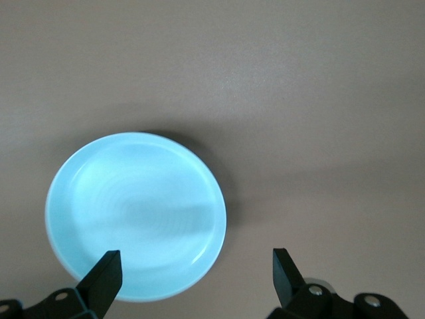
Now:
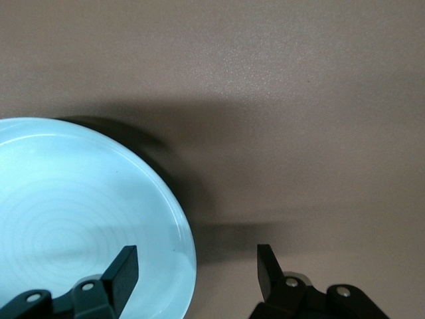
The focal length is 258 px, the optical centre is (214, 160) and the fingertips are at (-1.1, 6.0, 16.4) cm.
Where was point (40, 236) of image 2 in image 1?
[124, 208]
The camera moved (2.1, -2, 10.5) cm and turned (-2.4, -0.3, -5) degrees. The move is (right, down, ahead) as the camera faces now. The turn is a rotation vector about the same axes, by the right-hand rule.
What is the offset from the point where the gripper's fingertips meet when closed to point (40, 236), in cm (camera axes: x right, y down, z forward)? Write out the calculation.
Match in image 1: (124, 208)
Lens distortion: small
Corrected for the turn = (124, 208) rotated by (2.4, 0.3, 5) degrees = (123, 189)
Disparity in x = 123 − 40 = 83 px
Pixels from centre = 123 − 214 = -91 px
Depth = (focal length × move right − pixels from centre × move ahead) ÷ disparity = (258 × 2.1 − (-91) × 10.5) ÷ 83 = (541.8 − (-955.5)) ÷ 83 = 1497.3 ÷ 83 = 18.0 cm
Right of the camera ≈ -12.3 cm
Down from the camera ≈ 5.4 cm
From the fingertips = (right, down, depth) − fingertips = (-12.3, 5.4, 18.0) − (-1.1, 6.0, 16.4) = (-11.2, -0.6, 1.6) cm
Between the fingers? no
